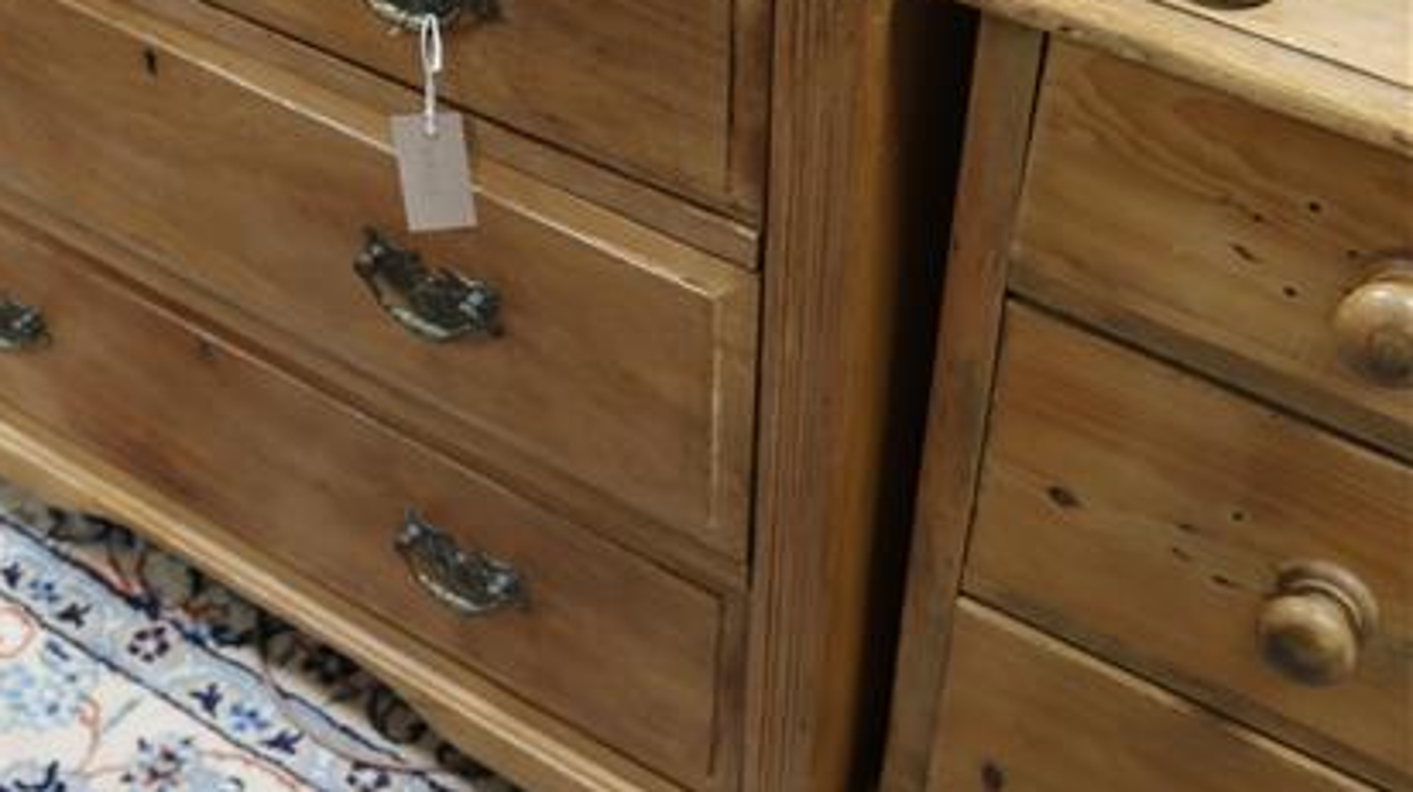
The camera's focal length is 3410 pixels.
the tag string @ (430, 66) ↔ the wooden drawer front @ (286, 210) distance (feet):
0.8
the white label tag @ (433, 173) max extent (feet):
0.2
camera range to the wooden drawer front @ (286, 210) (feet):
6.7
